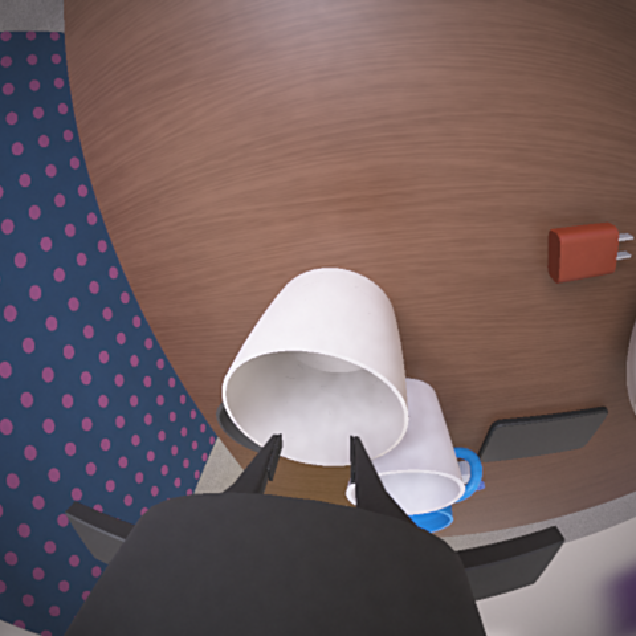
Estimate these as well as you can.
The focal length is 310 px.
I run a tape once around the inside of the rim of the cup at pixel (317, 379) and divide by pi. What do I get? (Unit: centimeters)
9 centimeters
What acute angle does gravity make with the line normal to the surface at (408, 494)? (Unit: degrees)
82°
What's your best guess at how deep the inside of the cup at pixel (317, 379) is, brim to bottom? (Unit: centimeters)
7 centimeters
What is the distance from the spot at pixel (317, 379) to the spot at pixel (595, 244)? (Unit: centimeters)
20 centimeters
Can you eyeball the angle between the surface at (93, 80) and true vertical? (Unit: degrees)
90°
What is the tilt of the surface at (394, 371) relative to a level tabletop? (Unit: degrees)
89°
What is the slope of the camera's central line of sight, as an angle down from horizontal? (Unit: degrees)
54°
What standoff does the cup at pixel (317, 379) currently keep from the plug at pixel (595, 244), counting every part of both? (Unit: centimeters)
10 centimeters
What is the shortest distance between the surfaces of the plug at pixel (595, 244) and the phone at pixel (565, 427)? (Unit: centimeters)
14 centimeters
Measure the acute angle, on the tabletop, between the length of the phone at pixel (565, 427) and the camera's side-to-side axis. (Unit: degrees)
8°
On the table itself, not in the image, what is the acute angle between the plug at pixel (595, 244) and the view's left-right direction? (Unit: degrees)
19°
